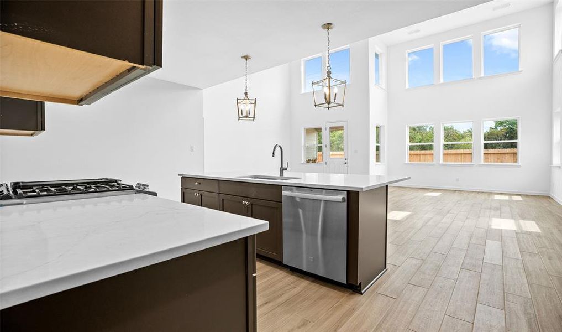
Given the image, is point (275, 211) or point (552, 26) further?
point (552, 26)

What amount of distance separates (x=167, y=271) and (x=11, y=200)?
998mm

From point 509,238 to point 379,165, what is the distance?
5122mm

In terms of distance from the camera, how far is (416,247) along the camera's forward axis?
3.18m

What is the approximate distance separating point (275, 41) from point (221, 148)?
3.73m

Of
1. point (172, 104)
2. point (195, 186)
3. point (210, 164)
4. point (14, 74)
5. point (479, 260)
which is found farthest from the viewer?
point (210, 164)

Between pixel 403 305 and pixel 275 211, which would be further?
pixel 275 211

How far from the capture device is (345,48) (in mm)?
8164

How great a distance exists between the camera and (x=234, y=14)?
2676 mm

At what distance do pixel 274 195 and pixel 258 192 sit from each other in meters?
0.20

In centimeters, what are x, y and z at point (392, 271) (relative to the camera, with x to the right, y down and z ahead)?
(102, 96, 252)

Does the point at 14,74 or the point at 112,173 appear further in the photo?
the point at 112,173

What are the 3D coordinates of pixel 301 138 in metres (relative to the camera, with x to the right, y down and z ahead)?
(0.69, -0.90, 9.11)

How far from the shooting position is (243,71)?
4496mm

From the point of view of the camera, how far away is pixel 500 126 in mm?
7312

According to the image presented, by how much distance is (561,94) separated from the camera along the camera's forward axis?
5.45 meters

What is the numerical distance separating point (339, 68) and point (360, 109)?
1.56 meters

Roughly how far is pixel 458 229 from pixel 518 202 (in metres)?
3.17

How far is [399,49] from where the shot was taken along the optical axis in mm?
8742

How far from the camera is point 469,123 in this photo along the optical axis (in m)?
7.72

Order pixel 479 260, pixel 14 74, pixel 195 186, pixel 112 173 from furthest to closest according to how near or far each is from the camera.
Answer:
pixel 112 173 → pixel 195 186 → pixel 479 260 → pixel 14 74

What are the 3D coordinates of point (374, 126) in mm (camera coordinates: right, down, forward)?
(2703, -1128, 8000)

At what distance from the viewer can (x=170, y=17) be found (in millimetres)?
2719
